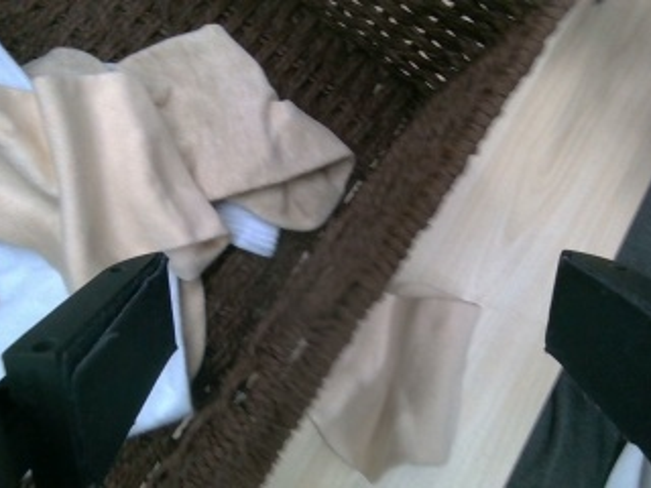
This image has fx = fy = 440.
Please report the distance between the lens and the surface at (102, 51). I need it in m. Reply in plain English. Looking through the camera, the surface at (102, 51) is about 0.224m away.
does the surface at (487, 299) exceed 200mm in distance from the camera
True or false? True.
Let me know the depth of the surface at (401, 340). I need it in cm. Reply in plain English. From the lens, the surface at (401, 340) is about 24.8cm away.
